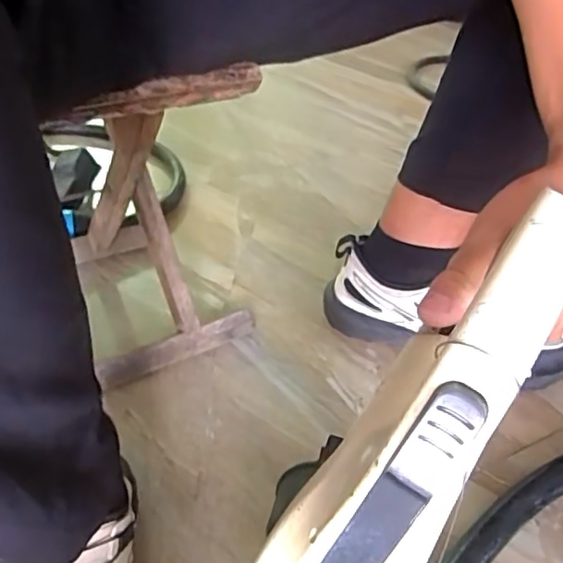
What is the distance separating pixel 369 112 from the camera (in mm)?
1236

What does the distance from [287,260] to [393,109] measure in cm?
58.5

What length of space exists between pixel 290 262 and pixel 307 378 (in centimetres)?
21.8

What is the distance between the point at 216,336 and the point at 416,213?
24.2cm

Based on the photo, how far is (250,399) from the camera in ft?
1.942

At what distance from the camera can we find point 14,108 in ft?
0.621

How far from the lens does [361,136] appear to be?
3.769 feet

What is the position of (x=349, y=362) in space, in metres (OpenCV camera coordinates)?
(0.076, 0.092, 0.643)

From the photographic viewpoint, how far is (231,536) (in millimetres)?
464

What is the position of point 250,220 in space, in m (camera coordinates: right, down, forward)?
(-0.042, -0.079, 0.873)

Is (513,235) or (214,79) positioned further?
(214,79)

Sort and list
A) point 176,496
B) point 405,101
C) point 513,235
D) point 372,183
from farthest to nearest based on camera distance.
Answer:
point 405,101
point 372,183
point 176,496
point 513,235

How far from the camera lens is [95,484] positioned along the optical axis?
0.324 m

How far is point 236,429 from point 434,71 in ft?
3.638

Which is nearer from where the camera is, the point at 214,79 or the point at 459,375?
the point at 459,375

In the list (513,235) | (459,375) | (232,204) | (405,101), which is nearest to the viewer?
(459,375)

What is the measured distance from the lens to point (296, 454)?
21.23 inches

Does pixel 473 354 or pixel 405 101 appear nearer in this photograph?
pixel 473 354

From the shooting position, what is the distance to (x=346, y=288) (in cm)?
65.6

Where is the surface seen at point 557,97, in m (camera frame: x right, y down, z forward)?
(0.143, -0.092, 0.320)

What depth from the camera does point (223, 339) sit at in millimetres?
649

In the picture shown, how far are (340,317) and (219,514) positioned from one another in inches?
10.76

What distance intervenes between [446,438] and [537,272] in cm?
7.6
